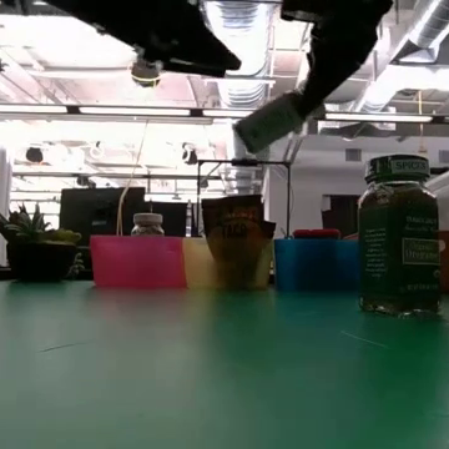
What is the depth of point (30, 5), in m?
0.39
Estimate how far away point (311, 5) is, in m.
0.44
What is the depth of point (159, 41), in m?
0.35
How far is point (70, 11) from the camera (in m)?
0.40
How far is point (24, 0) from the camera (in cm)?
36.8
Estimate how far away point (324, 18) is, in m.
0.38
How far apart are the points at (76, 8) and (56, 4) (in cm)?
2.0
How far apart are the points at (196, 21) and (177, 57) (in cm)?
3.8
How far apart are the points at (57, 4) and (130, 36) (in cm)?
7.0
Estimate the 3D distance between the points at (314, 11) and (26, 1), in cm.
28.3
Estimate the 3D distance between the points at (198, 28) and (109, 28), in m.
0.09
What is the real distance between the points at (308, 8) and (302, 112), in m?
0.11
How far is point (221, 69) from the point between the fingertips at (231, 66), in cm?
3.0
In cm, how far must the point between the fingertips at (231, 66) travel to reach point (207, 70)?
3.7
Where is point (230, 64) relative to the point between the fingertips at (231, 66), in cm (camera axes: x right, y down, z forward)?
0.1, 1.1, -3.6
